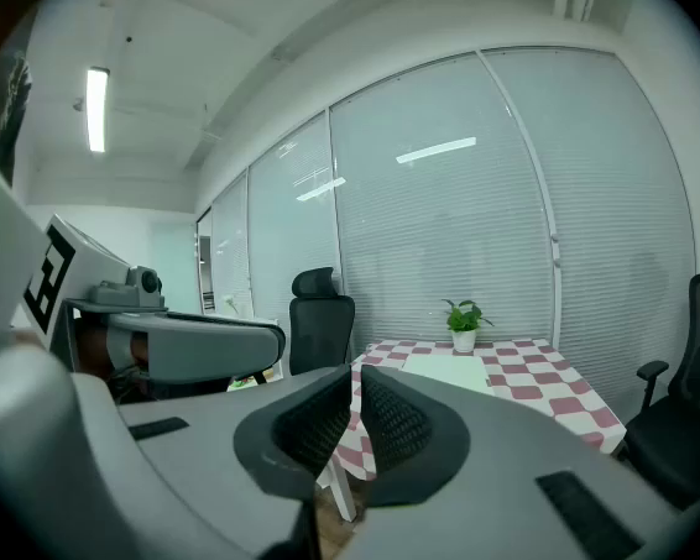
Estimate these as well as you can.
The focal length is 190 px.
Comparing point (298, 198) with point (438, 218), the nearer to the camera is point (438, 218).
Judging by eye, point (319, 251) is 122.2 centimeters from the camera.
Measured from the camera, the farther of point (466, 377) and point (437, 333) is point (437, 333).
The range from the camera to point (506, 141) is 59.3 centimeters.
The z-distance from the camera to point (424, 256) is 88.1 centimeters.
Point (466, 377) and point (438, 218) are 69.7 centimeters apart.
